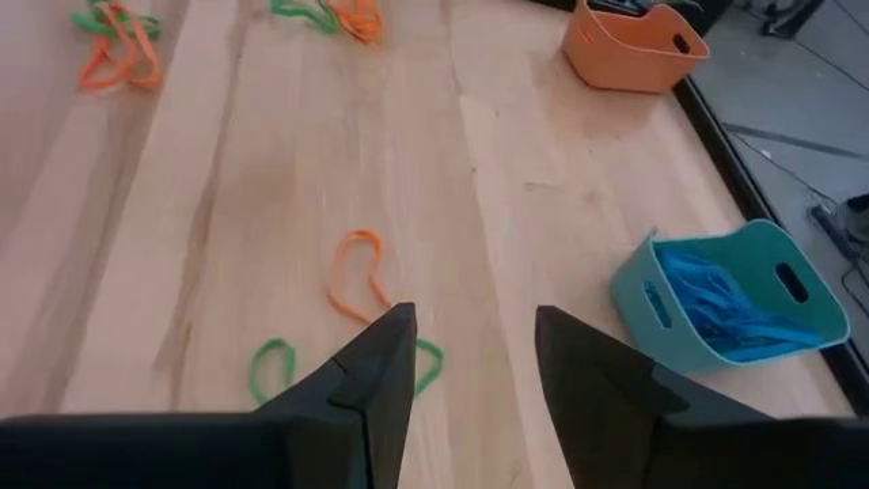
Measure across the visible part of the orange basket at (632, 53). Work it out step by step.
Actual span ≈ 17.0 cm
Edges: (564, 43), (708, 51)
Span in the image = √((708 - 564)² + (51 - 43)²) = 144 px
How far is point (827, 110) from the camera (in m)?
2.959
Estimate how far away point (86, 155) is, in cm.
26.7
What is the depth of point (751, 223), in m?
0.353
